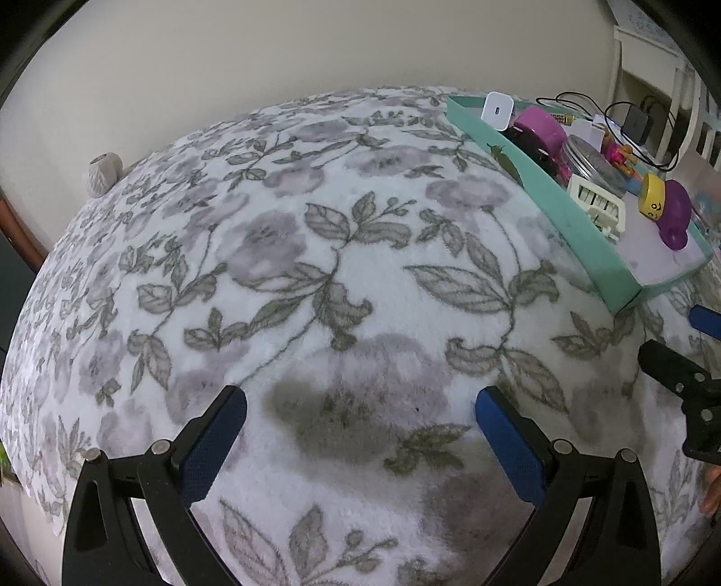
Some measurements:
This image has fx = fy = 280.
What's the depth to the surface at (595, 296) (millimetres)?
Depth: 125 mm.
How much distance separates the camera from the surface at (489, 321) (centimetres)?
Maybe 12.8 cm.
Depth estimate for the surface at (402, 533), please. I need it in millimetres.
It's roughly 84 mm from the lens.
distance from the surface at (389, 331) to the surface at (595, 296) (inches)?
About 5.3 in.
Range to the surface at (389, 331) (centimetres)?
That's 13.3 cm.
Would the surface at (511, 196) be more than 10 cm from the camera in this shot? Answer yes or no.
Yes.
